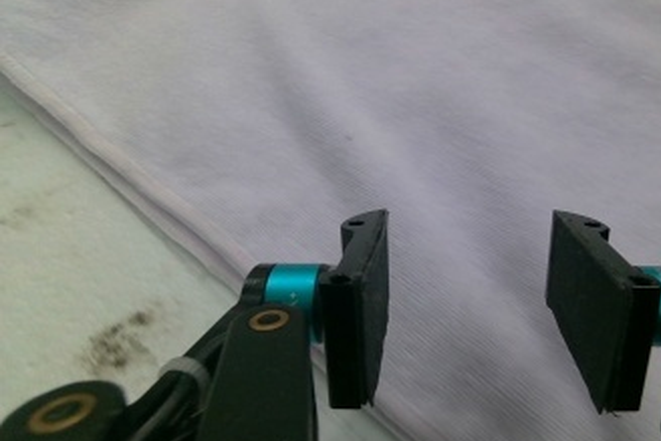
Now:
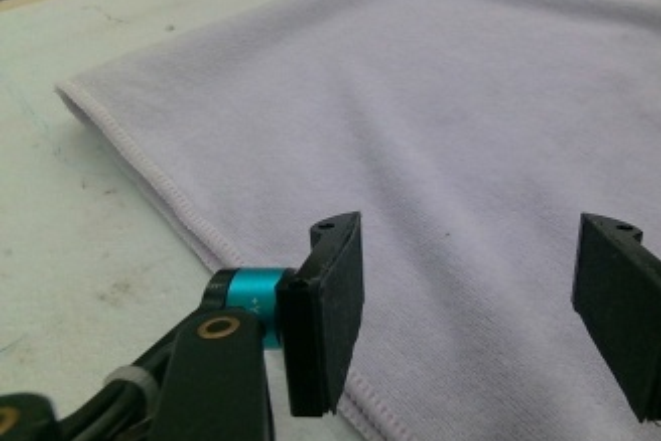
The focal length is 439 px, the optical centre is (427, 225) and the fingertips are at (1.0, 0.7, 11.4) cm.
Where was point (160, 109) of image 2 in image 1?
[54, 39]
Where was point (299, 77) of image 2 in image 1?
[209, 9]
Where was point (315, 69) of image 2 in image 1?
[226, 1]
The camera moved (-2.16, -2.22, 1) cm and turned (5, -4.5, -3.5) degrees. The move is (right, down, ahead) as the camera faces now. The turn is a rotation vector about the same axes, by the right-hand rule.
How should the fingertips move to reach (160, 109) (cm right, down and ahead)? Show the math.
Match in image 1: (54, 39)
Lens distortion: small
Corrected for the turn = (54, 39) rotated by (-5, 4.5, 3.5) degrees = (130, 73)
Shift in y = 73 - 109 = -36 px
Pixels from centre = 73 - 225 = -152 px
Depth = (focal length * move down - pixels from centre * move ahead) / shift = (439 * (-2.22) - (-152) * 1) / (-36) = (-974.58 - (-152)) / (-36) = -822.58 / (-36) = 22.8 cm
Right of the camera ≈ -14.0 cm
Down from the camera ≈ -6.1 cm
From the fingertips = (right, down, depth) - fingertips = (-14.0, -6.1, 22.8) - (1.0, 0.7, 11.4) = (-15.0, -6.8, 11.4) cm
Is that point where the fingertips would close? no
